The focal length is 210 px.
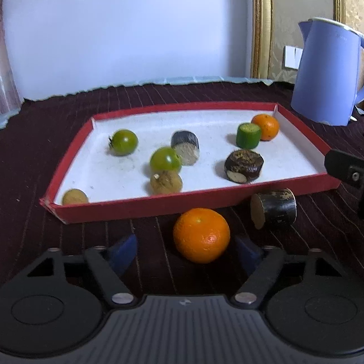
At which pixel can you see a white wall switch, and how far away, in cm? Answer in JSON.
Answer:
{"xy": [290, 58], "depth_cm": 63.0}

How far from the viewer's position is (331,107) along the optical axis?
12.95 inches

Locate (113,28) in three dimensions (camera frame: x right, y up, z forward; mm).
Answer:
(-296, 655, 682)

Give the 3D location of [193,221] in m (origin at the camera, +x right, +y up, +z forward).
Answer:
(0.008, -0.026, 0.138)

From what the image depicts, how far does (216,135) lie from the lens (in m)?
0.298

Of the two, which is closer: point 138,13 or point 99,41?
point 138,13

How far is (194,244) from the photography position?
0.130 m

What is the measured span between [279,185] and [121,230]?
5.81 inches

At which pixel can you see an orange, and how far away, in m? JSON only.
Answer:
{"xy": [200, 234], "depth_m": 0.131}

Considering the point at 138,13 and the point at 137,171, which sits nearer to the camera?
the point at 137,171

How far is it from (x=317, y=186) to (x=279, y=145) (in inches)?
3.96

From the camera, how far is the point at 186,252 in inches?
5.30

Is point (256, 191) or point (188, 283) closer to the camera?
point (188, 283)

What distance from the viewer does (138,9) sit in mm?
632

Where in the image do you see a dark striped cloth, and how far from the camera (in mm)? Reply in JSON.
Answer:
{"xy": [18, 179], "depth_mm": 244}

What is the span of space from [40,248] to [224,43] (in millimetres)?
904

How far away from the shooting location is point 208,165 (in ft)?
0.810

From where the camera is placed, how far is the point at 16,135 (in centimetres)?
37.2

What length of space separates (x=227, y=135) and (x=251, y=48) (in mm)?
599

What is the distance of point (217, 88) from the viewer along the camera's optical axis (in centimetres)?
49.8

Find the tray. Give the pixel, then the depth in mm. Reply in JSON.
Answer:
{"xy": [136, 208], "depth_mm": 175}
